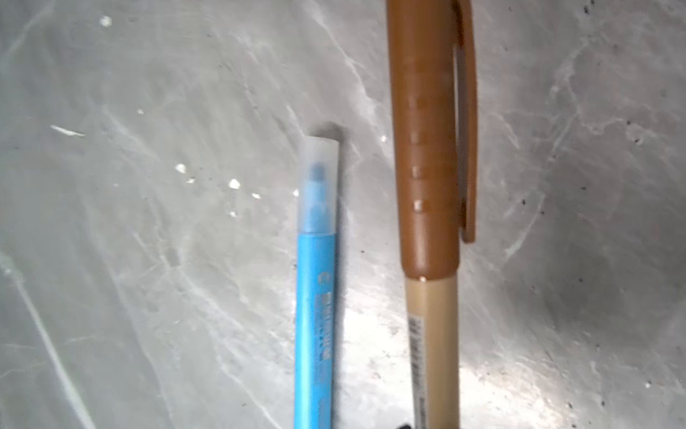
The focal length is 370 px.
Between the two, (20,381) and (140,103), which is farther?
(20,381)

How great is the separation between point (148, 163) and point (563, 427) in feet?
0.688

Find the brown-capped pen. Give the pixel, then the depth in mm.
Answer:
(433, 347), 73 mm

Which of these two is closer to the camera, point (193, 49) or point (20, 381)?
point (193, 49)

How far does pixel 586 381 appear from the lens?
0.406 feet

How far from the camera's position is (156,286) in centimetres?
19.7

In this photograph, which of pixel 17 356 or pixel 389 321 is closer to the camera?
pixel 389 321

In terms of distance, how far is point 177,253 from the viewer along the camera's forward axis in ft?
0.631

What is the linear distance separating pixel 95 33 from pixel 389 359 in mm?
189

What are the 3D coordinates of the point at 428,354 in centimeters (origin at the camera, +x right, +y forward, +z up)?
(1.8, 7.4, -2.7)

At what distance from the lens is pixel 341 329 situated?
0.532 feet

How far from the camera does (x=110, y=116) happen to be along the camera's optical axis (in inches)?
7.98

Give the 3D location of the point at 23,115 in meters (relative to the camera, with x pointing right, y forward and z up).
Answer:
(-0.146, 0.221, 0.042)

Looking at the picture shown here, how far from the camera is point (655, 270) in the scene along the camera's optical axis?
0.114 meters

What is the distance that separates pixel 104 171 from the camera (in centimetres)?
20.5

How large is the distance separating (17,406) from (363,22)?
253 mm

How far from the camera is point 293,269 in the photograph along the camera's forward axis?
0.558ft

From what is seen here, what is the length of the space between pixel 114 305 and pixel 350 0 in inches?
6.76
